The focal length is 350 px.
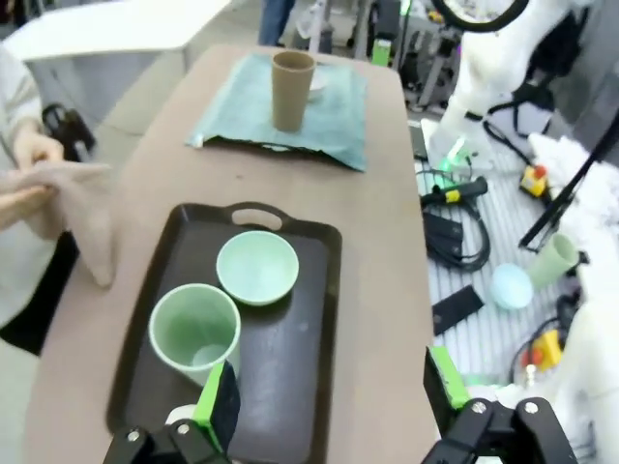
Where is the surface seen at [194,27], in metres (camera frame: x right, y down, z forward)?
(-0.430, -0.799, 1.127)

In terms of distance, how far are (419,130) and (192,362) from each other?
3.125 feet

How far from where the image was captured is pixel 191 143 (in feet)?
2.267

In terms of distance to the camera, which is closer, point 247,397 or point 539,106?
point 247,397

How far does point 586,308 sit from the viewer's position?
33.4cm

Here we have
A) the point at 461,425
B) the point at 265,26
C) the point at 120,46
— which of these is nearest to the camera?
the point at 461,425

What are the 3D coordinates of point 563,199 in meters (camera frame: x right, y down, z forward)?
(0.532, -0.079, 0.595)

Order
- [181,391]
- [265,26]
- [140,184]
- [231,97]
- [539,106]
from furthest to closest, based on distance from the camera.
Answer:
[265,26]
[539,106]
[231,97]
[140,184]
[181,391]

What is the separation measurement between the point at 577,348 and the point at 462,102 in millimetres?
727

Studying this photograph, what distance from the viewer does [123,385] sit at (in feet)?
1.306

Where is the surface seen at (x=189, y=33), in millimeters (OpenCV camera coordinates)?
(-437, -752, 1096)

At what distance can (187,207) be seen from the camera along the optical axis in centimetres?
57.0

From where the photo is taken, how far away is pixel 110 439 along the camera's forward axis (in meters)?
0.362

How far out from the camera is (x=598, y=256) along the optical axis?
0.751 m

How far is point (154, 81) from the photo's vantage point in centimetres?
254.4

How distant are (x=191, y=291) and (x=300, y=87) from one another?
18.27 inches

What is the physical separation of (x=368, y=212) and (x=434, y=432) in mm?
395

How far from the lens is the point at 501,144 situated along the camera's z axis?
110.5 cm

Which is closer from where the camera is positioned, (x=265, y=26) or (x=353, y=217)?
(x=353, y=217)

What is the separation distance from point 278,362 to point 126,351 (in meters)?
0.211

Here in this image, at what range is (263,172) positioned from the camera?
666 mm

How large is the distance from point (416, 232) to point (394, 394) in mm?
300

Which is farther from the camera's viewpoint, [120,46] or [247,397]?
[120,46]
